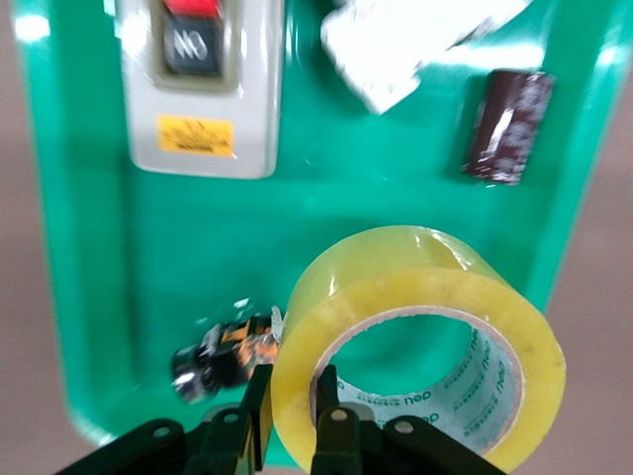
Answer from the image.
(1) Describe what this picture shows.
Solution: A black gripper reaches over a green tray holding a roll of clear yellowish tape, a dark brown cylinder, a small orange-and-black part, a crumpled white item and a light grey device with red and black buttons.
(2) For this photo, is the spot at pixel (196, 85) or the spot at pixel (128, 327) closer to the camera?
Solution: I'd say the spot at pixel (196, 85).
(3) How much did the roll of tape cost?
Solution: Can't tell from the photo.
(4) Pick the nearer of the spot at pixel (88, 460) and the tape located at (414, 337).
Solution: The spot at pixel (88, 460) is nearer.
